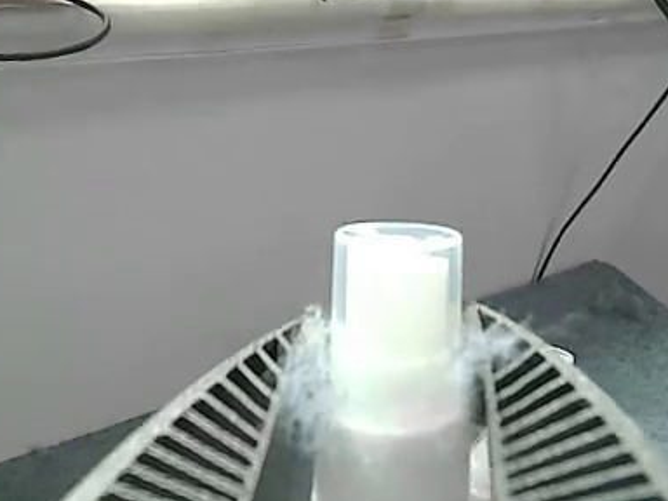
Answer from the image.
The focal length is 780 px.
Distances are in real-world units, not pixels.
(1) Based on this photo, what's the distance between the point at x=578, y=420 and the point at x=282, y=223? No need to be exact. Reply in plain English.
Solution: The point at x=282, y=223 lies at a distance from the point at x=578, y=420 of about 40 cm.
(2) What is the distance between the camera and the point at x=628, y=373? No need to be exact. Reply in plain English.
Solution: The point at x=628, y=373 sits 60 cm from the camera.
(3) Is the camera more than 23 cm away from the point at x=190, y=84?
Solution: Yes
